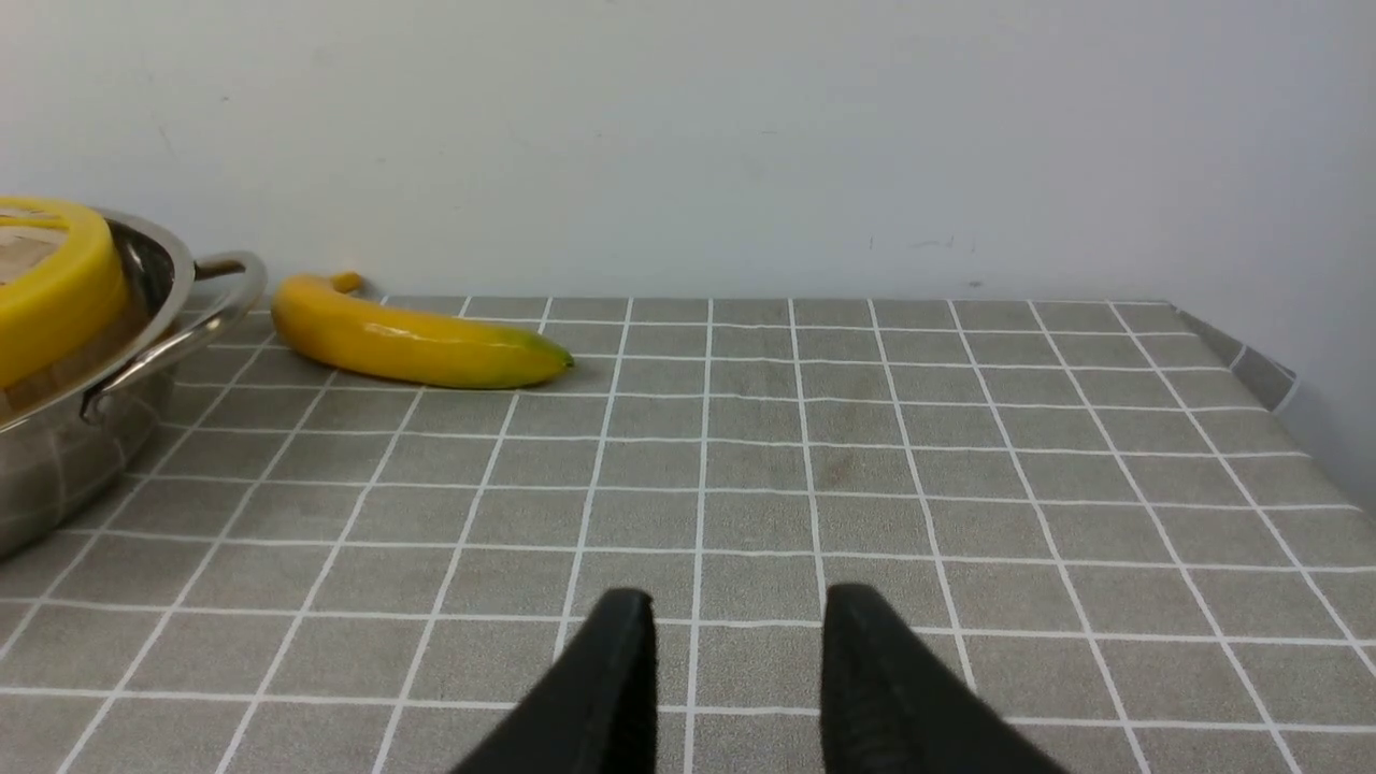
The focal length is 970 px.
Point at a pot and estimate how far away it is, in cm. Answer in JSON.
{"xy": [73, 439], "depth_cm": 37.5}
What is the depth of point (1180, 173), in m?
0.555
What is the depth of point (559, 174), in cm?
56.3
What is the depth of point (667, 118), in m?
0.543
